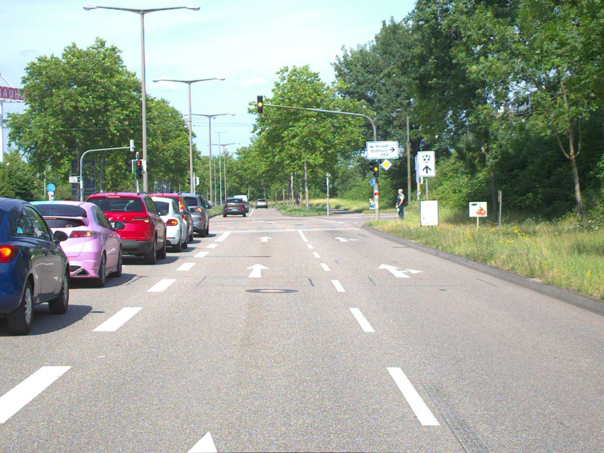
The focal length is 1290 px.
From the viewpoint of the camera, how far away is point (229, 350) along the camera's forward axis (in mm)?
12661

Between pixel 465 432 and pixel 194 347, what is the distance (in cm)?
502

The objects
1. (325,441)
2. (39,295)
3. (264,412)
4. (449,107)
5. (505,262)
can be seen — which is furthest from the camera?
(449,107)

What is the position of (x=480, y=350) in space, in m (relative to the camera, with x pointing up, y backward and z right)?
(-1.22, -12.77, 1.76)

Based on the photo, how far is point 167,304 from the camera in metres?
18.0

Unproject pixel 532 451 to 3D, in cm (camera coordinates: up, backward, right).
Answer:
(-134, -780, 139)

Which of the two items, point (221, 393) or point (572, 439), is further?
point (221, 393)

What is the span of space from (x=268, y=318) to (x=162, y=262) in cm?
1273

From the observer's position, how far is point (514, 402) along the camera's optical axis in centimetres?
957

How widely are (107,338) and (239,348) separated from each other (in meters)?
1.58

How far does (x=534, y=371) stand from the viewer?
37.0 feet

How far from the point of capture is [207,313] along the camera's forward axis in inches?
655

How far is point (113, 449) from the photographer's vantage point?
7.75 m

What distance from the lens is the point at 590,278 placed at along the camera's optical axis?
1876cm

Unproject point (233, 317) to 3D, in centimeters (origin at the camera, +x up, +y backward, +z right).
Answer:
(-113, -1610, -86)

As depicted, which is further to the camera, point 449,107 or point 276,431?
point 449,107

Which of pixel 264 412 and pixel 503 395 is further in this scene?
pixel 503 395

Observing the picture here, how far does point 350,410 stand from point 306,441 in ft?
4.73

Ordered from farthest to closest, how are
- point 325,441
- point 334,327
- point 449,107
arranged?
point 449,107, point 334,327, point 325,441

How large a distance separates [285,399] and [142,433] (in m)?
1.69

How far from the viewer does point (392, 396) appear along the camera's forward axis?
32.4 ft

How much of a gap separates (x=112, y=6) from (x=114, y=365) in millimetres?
49429

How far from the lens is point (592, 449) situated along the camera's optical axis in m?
7.87
